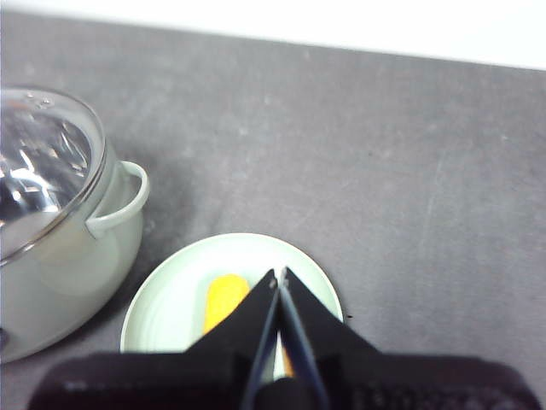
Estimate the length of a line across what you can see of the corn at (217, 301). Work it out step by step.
True size ≈ 5.0 cm
Edges: (204, 318), (239, 276)
Apparent size = √((239 − 204)² + (318 − 276)²) = 55 px
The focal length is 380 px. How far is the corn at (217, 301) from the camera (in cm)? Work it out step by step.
Depth = focal length × true size / apparent size = 380 × 5.0 / 55 = 34.5 cm
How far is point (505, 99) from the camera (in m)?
0.626
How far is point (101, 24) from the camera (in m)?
0.782
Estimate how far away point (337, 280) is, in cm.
41.2
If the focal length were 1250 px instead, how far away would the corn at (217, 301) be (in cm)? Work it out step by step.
Depth = focal length × true size / apparent size = 1250 × 5.0 / 55 = 113.6 cm
